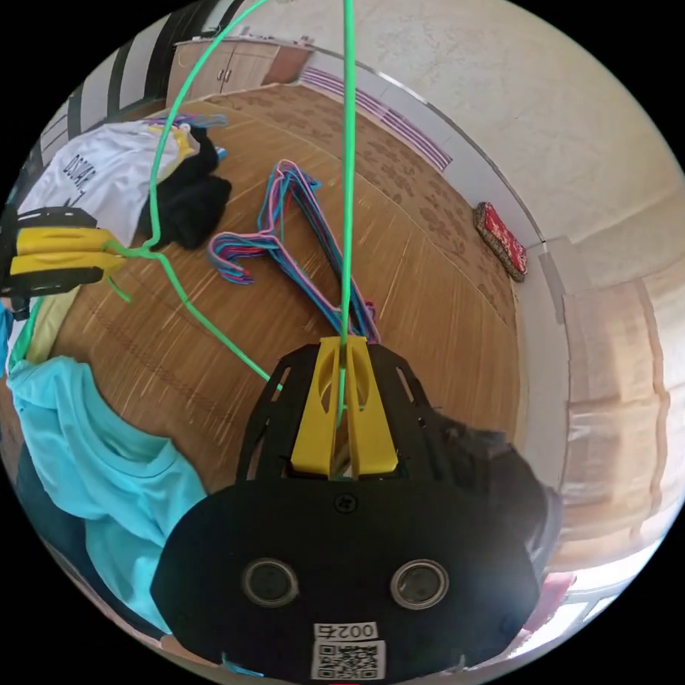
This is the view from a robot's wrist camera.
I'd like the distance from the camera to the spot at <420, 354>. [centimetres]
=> I'd say 57.0 cm.
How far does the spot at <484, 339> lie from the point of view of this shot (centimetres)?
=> 79.7 cm from the camera.
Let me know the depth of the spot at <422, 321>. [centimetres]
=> It's about 61.4 cm away.
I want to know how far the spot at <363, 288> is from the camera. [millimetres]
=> Close to 529 mm.
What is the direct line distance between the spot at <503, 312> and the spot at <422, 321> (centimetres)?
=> Looks like 81.3 cm.
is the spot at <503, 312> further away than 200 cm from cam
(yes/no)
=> No.
